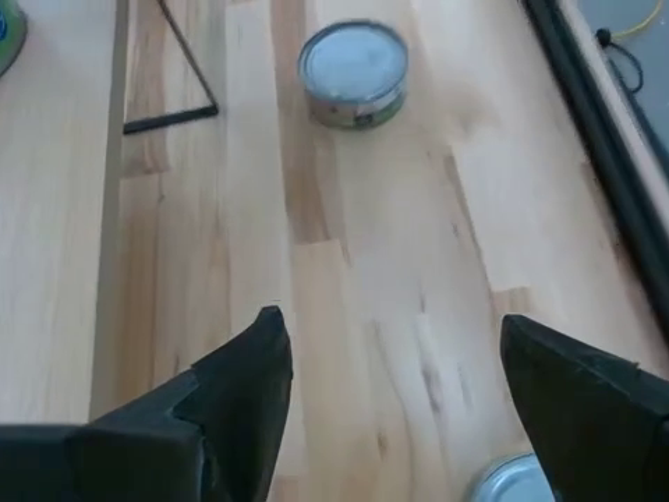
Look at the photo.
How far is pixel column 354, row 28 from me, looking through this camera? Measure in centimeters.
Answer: Roughly 36.3cm.
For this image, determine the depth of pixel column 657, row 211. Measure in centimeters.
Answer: It's roughly 28.6cm from the lens.
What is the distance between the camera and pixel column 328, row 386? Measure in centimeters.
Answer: Its depth is about 28.2cm.
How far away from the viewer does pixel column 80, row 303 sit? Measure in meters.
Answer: Depth: 0.167m.
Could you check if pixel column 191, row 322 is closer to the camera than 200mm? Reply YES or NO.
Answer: NO
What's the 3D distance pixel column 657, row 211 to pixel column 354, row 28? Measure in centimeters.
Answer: Approximately 26.0cm.
